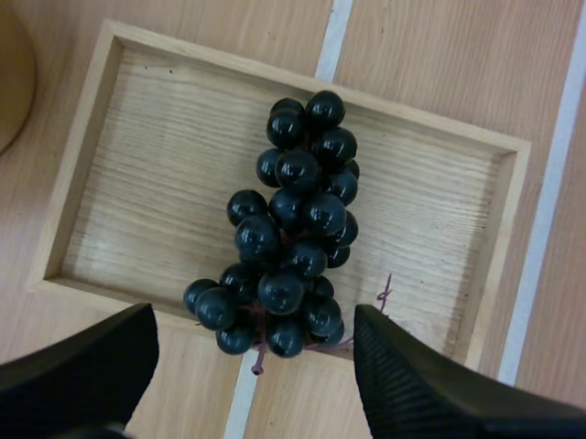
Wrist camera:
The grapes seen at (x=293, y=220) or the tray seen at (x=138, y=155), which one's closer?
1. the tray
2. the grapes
2. the grapes

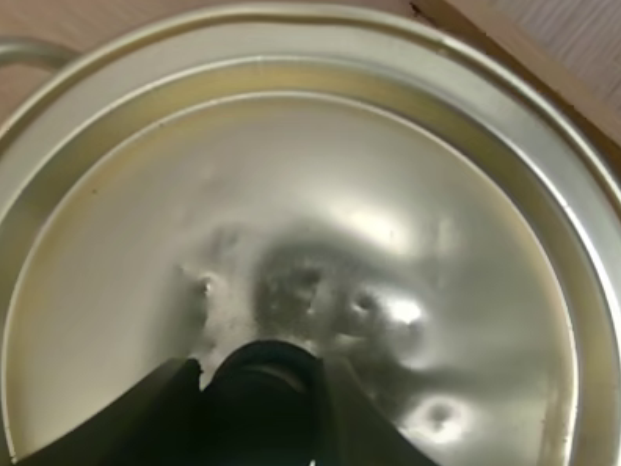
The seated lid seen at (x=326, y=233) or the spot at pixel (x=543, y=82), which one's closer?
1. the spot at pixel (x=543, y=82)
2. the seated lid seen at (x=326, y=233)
2. the seated lid seen at (x=326, y=233)

